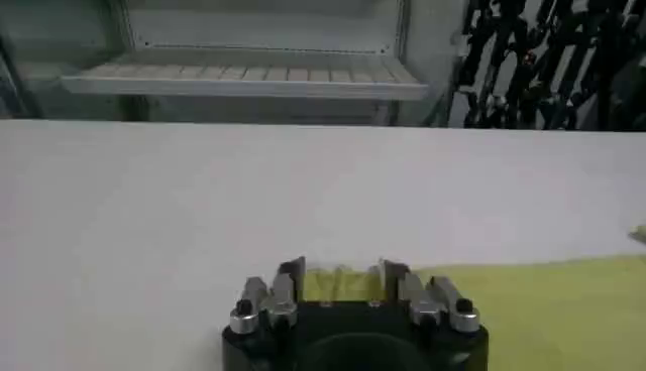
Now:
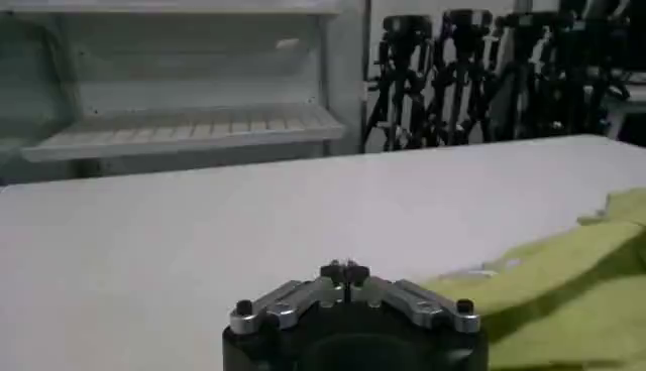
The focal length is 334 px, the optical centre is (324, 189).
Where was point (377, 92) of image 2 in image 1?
[467, 46]
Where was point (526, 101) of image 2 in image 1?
out of view
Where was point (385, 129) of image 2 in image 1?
[469, 95]
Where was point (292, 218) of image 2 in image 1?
[358, 223]
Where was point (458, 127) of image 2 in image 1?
[568, 101]
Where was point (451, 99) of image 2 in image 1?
[566, 64]
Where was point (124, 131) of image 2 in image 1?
[172, 67]
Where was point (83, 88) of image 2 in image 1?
[132, 14]
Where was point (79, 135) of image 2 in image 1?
[125, 67]
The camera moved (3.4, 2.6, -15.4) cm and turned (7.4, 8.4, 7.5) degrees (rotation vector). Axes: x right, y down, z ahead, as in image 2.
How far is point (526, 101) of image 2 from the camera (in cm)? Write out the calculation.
Match in image 1: out of view, so can't triangulate
Depth ~ 134.7 cm
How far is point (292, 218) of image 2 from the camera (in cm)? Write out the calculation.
Match in image 1: (358, 223)
Lens distortion: small
Without the rotation = (358, 223) rotated by (-7.4, -8.4, -7.5) degrees = (316, 265)
Disparity in y = 265 - 218 = 47 px
Pixels from centre = 265 - 189 = 76 px
Depth = (focal length * move down - pixels from centre * move ahead) / disparity = (334 * 2.6 - 76 * (-15.4)) / 47 = (868.4 - (-1170.4)) / 47 = 2038.8 / 47 = 43.4 cm
